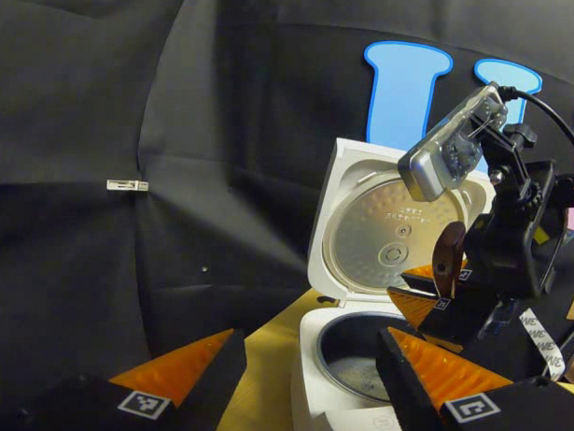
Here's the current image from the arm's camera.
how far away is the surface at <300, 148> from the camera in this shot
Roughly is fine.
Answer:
Maybe 61cm.
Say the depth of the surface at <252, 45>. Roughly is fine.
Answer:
The depth is 57cm.
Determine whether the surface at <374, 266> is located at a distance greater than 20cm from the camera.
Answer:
yes
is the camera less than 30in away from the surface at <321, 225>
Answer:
yes
